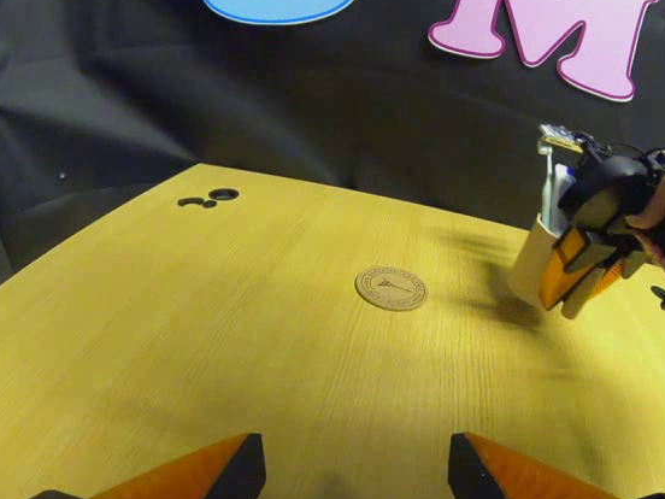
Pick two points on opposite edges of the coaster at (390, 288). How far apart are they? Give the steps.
Actual size ≈ 9.1 cm
Edges: (355, 289), (427, 289)
Apparent size = 427 - 355 = 72 px
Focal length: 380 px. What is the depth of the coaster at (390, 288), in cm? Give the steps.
Depth = focal length × actual size / apparent size = 380 × 9.1 / 72 = 48.0 cm
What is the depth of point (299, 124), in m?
0.626
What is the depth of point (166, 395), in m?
0.279
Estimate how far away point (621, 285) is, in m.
0.592
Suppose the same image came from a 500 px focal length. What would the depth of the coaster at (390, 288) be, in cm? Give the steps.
Depth = focal length × actual size / apparent size = 500 × 9.1 / 72 = 63.2 cm
